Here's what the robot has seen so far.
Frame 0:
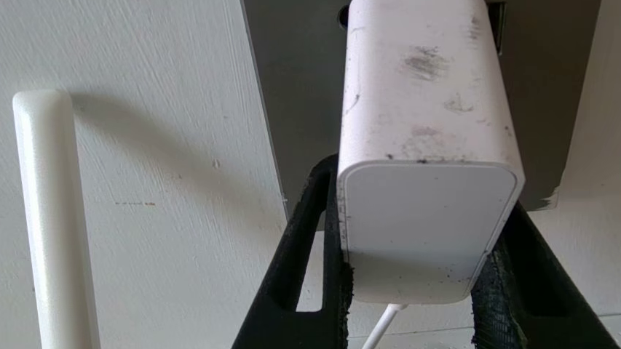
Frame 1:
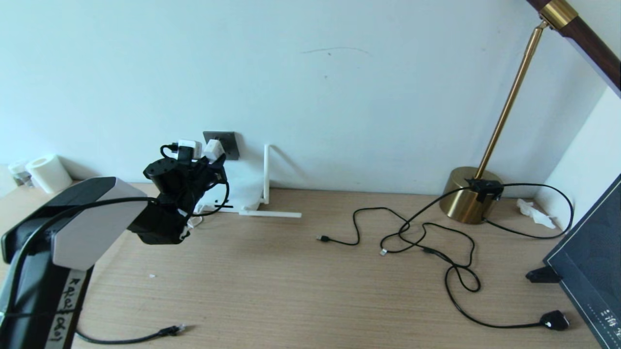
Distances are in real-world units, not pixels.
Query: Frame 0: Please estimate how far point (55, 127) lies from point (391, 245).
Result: about 9.8 centimeters
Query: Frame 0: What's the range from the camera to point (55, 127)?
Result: about 13.5 centimeters
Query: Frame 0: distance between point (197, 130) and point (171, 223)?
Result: about 4.0 centimeters
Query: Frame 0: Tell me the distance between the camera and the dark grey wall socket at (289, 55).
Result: about 12.1 centimeters
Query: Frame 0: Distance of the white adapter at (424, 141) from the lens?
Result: about 7.7 centimeters
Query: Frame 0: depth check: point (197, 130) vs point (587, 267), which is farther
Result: point (587, 267)
